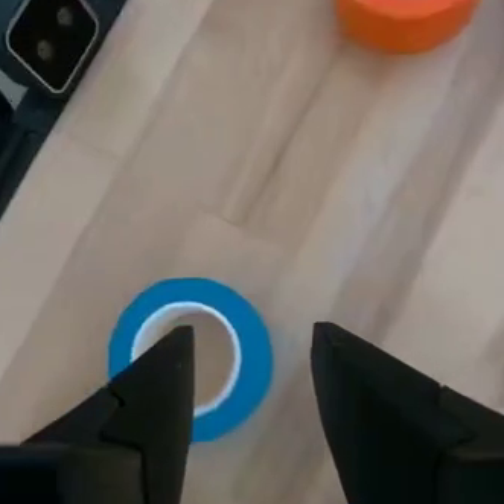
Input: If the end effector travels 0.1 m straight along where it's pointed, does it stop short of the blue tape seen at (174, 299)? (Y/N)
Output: N
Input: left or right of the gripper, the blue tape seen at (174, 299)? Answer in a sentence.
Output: To center on the blue tape seen at (174, 299), the arm must translate left.
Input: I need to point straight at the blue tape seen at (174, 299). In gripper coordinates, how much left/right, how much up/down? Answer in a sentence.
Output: In the gripper's own frame, pointing the fingers straight at the blue tape seen at (174, 299) calls for a shift of 0.022 m to the left and 0.027 m down.
